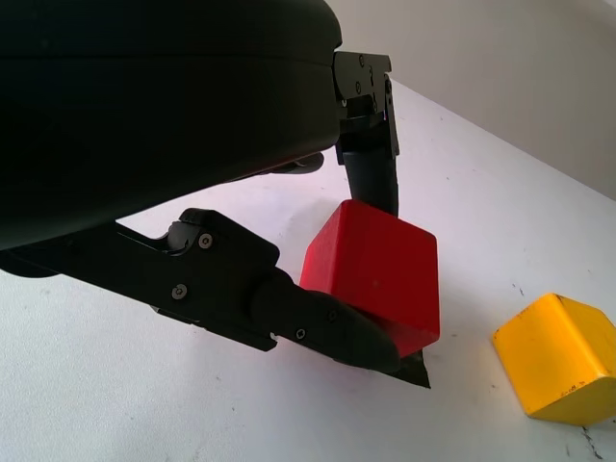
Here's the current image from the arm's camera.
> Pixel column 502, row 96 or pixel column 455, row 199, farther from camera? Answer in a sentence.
Between pixel column 502, row 96 and pixel column 455, row 199, the one lying at greater depth is pixel column 502, row 96.
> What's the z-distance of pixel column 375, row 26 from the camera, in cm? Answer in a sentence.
From the lens, pixel column 375, row 26 is about 53 cm away.
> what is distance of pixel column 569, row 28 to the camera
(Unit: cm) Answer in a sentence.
Pixel column 569, row 28 appears at a camera distance of 50 cm.
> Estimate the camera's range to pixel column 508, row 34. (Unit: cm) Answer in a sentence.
The camera is separated from pixel column 508, row 34 by 50 cm.
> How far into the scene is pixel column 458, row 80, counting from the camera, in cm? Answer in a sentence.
Along the camera's viewing axis, pixel column 458, row 80 is 55 cm out.
